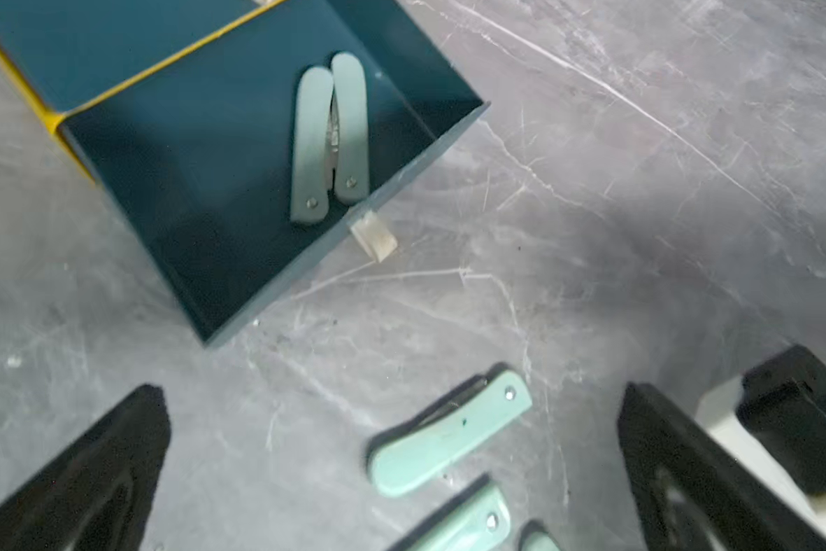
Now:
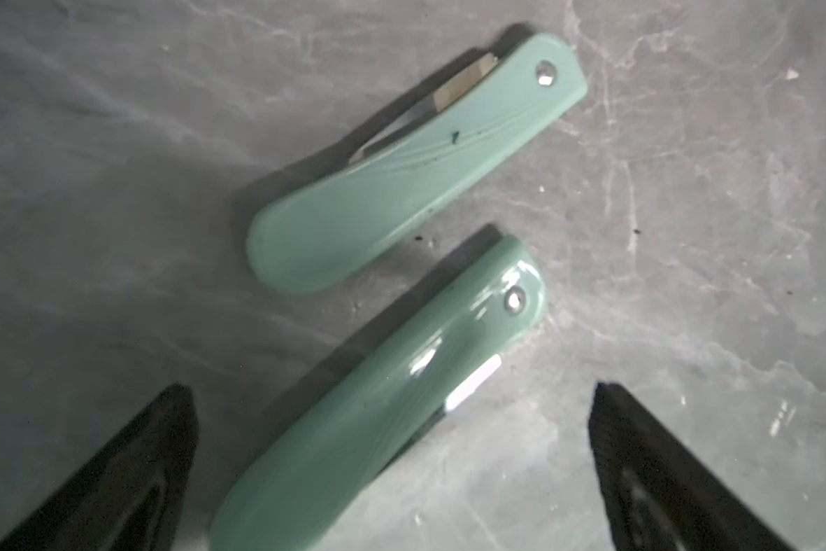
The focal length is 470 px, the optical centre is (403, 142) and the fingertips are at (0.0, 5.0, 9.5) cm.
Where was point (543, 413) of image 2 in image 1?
out of view
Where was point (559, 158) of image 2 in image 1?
[520, 439]
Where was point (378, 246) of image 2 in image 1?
[425, 476]
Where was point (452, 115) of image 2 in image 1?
[463, 410]
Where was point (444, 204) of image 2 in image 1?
[458, 458]
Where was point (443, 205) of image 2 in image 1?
[457, 459]
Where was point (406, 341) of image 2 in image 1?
[435, 535]
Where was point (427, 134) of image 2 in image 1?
[451, 419]
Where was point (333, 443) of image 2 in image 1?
out of view
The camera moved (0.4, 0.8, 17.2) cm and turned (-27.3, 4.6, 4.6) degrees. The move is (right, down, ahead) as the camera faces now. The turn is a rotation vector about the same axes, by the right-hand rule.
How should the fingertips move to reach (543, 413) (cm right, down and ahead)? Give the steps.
Match in image 1: out of view, so can't triangulate
Depth ≈ 13.2 cm
Right of the camera ≈ 4.0 cm
Down from the camera ≈ 7.2 cm
Offset = (right, down, depth) - fingertips = (4.0, 7.2, 13.2) - (0.0, 5.0, 9.5) = (4.0, 2.2, 3.7) cm
Between the fingers? no
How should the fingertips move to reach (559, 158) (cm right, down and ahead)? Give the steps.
Match in image 1: (520, 439)
Lens distortion: small
Corrected for the turn = (520, 439) rotated by (27.3, -4.6, -4.6) degrees = (477, 174)
Shift in x = 477 - 559 = -82 px
Pixels from centre = 477 - 403 = 74 px
Depth = (focal length · move right - pixels from centre · move ahead) / shift = (470 · 0.4 - 74 · 17.2) / (-82) = (188 - 1272.8) / (-82) = -1084.8 / (-82) = 13.2 cm
Right of the camera = (x - centre x) · depth / focal length = (559 - 403) · 13.2 / 470 = 4.4 cm
Down from the camera = (y - centre y) · depth / focal length = (158 - 142) · 13.2 / 470 = 0.4 cm
Offset = (right, down, depth) - fingertips = (4.4, 0.4, 13.2) - (0.0, 5.0, 9.5) = (4.4, -4.6, 3.7) cm
Between the fingers? no
